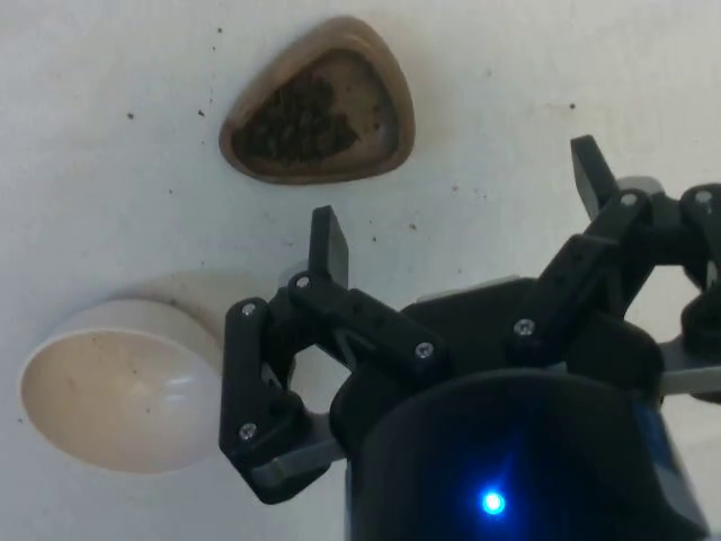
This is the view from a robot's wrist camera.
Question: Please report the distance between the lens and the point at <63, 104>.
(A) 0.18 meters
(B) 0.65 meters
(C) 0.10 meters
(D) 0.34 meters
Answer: (D)

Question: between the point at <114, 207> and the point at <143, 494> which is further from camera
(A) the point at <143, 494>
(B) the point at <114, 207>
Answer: (A)

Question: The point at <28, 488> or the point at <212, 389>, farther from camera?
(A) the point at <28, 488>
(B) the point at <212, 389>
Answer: (A)

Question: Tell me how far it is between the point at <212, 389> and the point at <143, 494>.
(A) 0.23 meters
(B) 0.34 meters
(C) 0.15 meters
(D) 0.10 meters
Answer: (C)

